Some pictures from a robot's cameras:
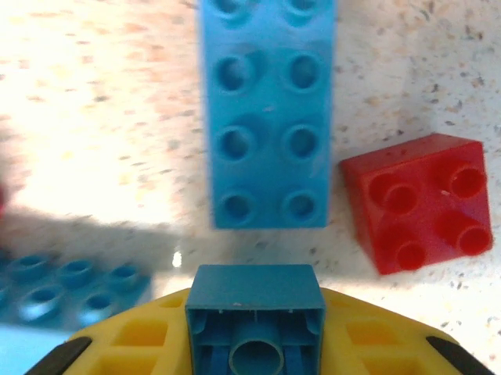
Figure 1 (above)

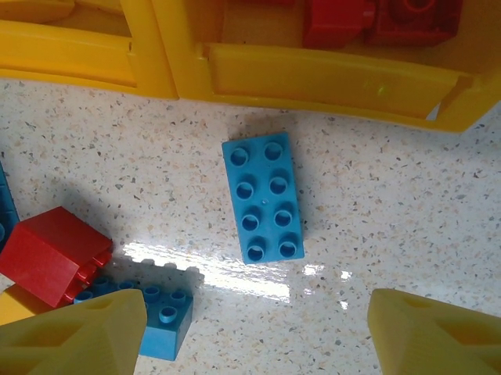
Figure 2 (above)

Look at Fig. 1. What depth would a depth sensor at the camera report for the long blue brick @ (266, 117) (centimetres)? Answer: 7.4
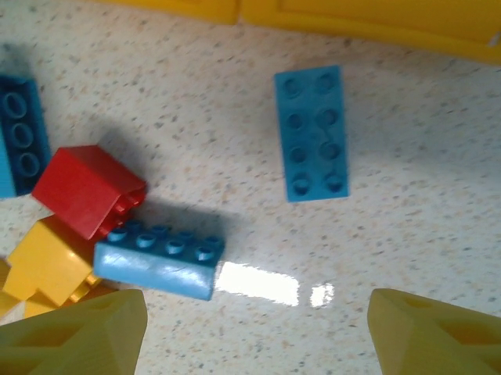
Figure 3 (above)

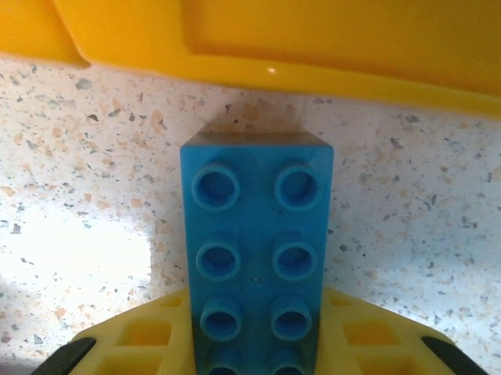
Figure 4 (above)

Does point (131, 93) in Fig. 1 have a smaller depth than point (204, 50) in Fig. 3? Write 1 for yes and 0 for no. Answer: 1
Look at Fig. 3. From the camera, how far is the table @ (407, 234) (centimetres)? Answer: 17.3
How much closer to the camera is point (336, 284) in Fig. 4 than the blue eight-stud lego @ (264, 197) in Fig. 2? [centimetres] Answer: 5.4
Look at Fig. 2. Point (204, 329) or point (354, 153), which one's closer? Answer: point (354, 153)
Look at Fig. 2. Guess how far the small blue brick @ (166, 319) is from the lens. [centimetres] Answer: 15.9
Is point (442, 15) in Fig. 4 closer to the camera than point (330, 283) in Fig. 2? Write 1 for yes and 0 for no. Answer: 1
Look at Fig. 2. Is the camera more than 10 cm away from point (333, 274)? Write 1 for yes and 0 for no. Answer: 1
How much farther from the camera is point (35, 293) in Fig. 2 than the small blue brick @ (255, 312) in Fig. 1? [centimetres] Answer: 8.7
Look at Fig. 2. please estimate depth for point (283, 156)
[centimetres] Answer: 14.5
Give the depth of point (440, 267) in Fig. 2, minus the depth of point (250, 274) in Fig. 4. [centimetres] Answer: 9.8
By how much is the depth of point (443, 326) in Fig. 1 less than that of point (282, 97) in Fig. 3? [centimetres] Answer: 3.5
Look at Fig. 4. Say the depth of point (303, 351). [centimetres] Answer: 7.7
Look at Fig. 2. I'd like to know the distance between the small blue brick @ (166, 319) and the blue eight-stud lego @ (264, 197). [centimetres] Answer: 8.2
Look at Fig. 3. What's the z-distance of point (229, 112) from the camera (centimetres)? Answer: 16.9
